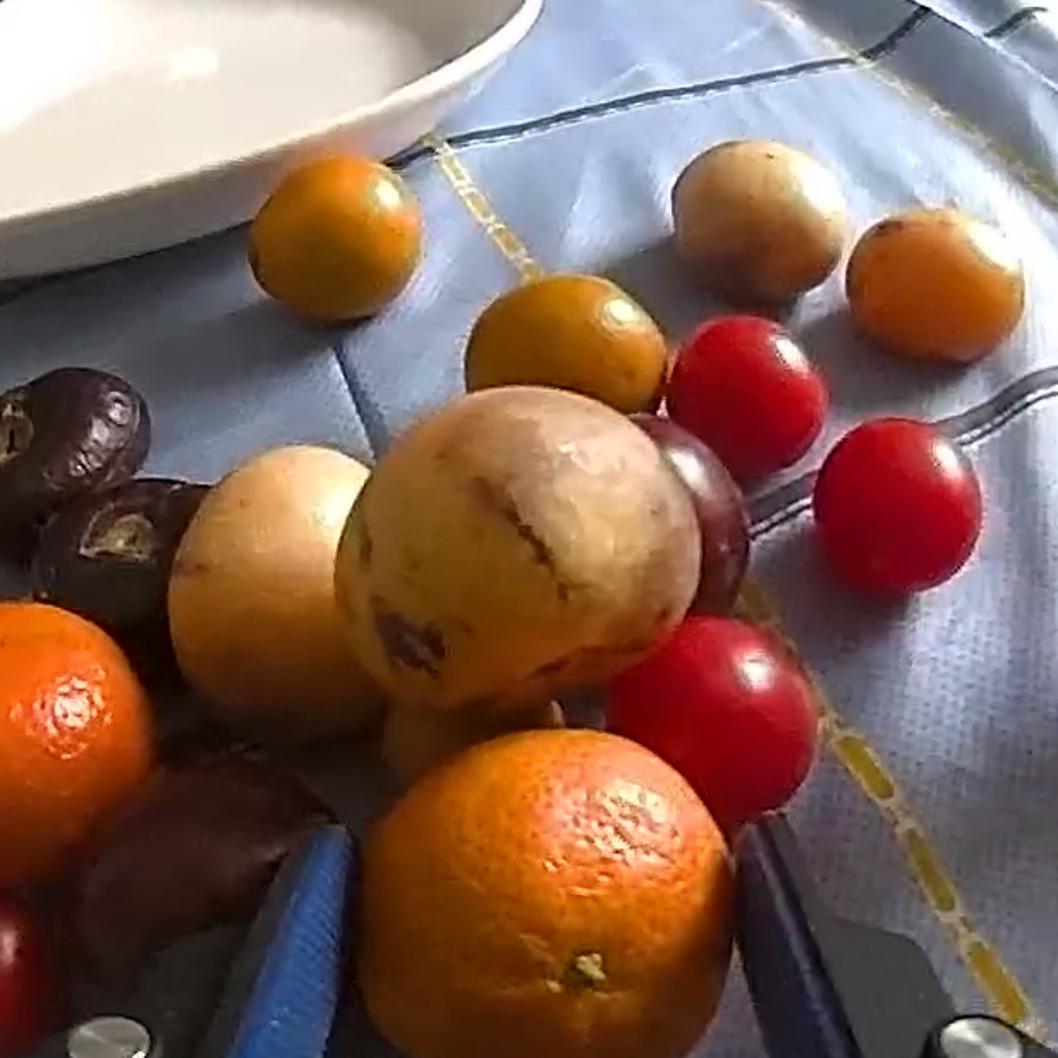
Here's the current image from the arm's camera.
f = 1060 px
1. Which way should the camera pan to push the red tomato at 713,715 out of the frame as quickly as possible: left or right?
left
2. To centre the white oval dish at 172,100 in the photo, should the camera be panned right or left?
left
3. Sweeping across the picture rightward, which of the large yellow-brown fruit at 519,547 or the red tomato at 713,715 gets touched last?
the red tomato
